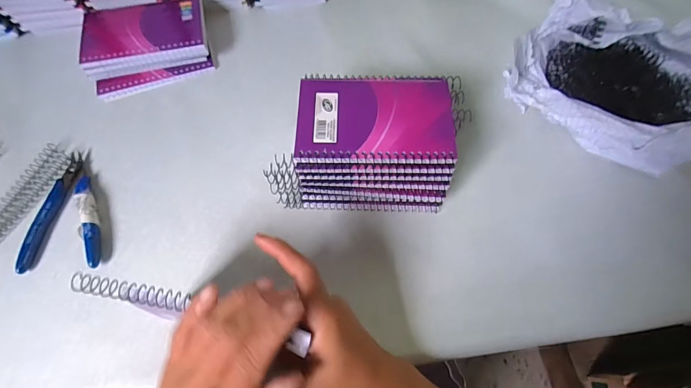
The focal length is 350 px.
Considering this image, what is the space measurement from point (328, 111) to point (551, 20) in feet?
0.974

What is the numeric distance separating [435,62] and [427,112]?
0.503ft

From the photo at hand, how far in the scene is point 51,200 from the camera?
341 millimetres

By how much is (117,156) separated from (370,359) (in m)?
0.322

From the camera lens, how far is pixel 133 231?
337 mm

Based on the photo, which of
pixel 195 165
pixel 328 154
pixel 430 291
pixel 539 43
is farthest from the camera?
pixel 539 43

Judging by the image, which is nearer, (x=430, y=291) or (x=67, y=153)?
(x=430, y=291)

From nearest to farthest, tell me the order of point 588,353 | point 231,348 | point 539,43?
point 231,348
point 539,43
point 588,353

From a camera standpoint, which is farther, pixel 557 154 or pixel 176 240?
pixel 557 154

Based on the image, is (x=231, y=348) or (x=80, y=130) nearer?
(x=231, y=348)

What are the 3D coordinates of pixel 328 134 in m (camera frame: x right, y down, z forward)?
(-0.014, -0.049, 0.293)

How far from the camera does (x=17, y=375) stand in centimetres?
28.9

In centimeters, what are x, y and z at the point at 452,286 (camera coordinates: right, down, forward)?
(9.7, 8.4, 32.0)

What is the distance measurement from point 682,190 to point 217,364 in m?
0.436

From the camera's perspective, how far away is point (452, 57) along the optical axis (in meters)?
0.421

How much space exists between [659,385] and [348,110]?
0.777 meters

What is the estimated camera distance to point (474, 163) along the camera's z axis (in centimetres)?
36.3

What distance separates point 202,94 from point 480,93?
31.1 cm

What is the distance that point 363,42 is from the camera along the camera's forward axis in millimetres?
438

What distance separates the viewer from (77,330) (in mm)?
303

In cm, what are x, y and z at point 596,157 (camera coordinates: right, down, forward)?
(25.8, -3.8, 36.3)

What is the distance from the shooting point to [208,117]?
0.390m

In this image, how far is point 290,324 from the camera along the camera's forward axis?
20.3 cm
